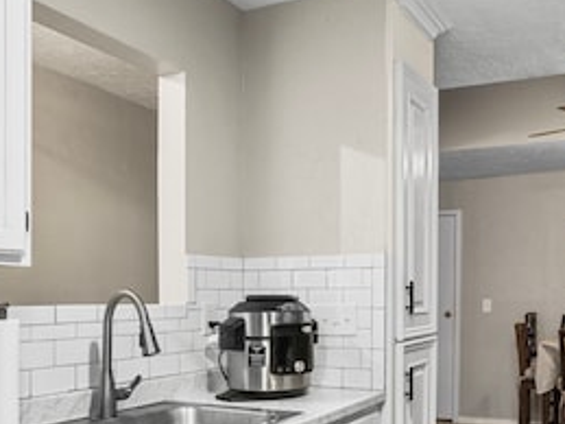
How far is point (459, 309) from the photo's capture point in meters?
5.99

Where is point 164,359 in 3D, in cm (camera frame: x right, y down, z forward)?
(-41, 52, 233)

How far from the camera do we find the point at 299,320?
7.43 ft

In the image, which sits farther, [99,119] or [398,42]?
[99,119]

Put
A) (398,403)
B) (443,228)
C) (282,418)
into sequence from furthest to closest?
1. (443,228)
2. (398,403)
3. (282,418)

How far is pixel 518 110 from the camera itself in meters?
4.78

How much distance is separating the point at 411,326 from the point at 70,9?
161cm

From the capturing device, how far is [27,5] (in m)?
1.64

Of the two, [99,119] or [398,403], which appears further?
[99,119]

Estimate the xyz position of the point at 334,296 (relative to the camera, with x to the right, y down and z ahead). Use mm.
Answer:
(209, 328, 2510)

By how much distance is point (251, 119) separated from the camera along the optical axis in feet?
9.19

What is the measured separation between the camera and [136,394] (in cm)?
217

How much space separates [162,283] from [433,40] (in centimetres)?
159

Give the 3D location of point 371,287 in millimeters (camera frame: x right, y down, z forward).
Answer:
(342, 287, 2437)

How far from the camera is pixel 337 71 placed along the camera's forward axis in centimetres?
261

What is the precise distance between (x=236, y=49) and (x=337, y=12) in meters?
0.45

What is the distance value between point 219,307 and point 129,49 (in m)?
0.97

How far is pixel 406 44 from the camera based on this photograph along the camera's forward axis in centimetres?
270

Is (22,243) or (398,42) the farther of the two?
(398,42)

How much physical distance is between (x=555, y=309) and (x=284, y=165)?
3.89m

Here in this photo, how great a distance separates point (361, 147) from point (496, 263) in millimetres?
3837

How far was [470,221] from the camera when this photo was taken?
237 inches

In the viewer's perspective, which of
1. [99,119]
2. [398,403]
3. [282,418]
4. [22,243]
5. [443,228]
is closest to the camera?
[22,243]
